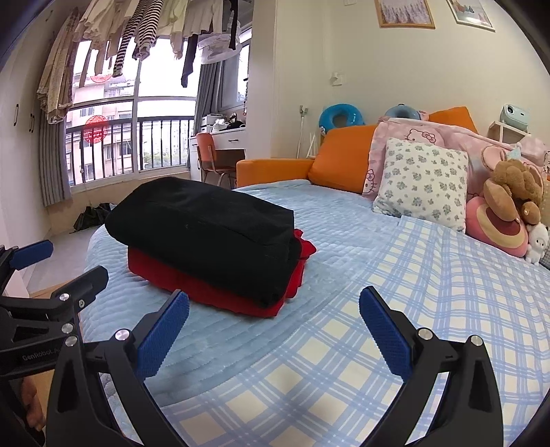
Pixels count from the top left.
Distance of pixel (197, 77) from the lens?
Close to 2063mm.
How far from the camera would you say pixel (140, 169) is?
Close to 2110mm.
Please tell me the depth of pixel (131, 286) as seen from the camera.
298mm.
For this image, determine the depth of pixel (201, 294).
Looks like 276mm.
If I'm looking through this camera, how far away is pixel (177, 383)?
Its depth is about 159mm.
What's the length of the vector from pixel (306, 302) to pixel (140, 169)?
Just about 2577mm.
